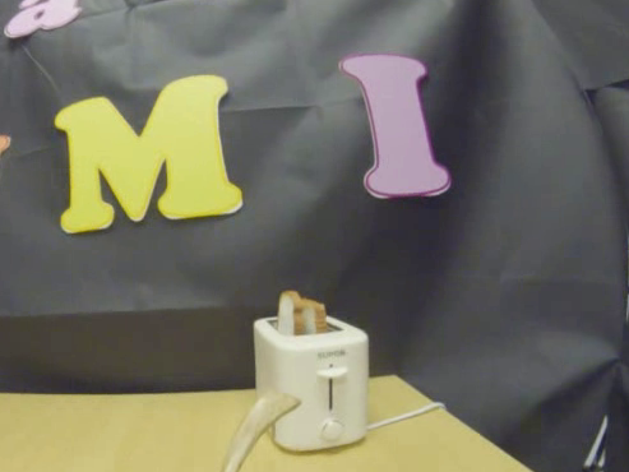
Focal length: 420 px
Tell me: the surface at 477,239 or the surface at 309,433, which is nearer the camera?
The surface at 309,433.
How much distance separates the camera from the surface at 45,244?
70.4 cm.
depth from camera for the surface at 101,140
73.5 cm.
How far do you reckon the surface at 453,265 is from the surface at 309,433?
43.1 cm.
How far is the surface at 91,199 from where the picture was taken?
72.1 cm.
